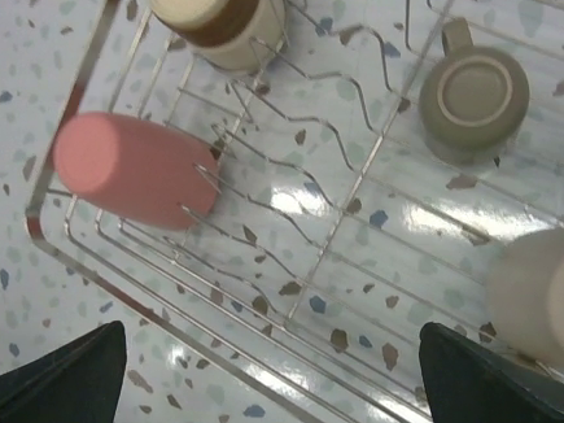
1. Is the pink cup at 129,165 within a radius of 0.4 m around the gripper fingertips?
Yep.
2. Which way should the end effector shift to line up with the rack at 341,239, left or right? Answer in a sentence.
For alignment with the rack at 341,239, the direction of travel is right.
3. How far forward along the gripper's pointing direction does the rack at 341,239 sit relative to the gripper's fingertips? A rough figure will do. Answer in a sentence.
Measured along the approach axis, the fingertips are short of the rack at 341,239 by 0.19 m.
